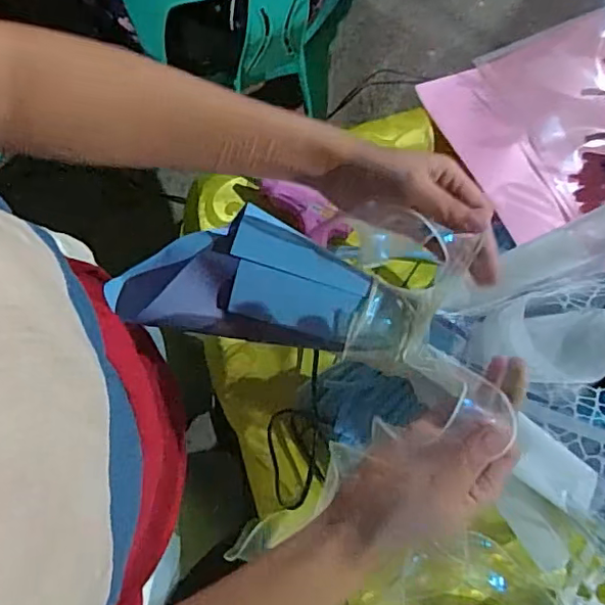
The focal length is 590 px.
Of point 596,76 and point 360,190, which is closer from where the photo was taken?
point 360,190

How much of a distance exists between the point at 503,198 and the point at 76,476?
0.466 meters

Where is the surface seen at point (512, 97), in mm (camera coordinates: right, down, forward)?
(219, -214, 621)

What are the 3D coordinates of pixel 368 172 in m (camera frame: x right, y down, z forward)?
(0.043, -0.086, 0.390)

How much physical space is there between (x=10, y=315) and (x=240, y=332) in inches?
10.46

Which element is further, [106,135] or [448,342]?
[448,342]

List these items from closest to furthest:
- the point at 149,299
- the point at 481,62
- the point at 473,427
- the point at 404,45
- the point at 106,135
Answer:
the point at 473,427
the point at 106,135
the point at 149,299
the point at 481,62
the point at 404,45

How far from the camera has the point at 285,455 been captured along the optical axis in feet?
1.755

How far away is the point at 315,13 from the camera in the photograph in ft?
3.278

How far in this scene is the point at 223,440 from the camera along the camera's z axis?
3.982 feet

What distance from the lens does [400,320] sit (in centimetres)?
45.6

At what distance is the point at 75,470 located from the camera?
0.845 feet

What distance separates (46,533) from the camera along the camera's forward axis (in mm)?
232

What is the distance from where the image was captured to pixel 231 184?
23.60 inches

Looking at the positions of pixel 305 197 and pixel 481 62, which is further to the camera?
pixel 481 62

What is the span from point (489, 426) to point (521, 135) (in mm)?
367

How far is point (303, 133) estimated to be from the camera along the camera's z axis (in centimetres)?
38.8

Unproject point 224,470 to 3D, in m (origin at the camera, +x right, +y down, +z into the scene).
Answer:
(-0.156, 0.334, 1.159)

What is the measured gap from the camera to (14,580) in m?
0.208

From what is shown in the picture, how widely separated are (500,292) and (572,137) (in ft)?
0.790

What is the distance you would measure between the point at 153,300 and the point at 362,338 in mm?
166

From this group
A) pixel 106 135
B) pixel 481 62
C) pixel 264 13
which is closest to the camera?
pixel 106 135

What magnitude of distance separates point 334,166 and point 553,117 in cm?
32.6
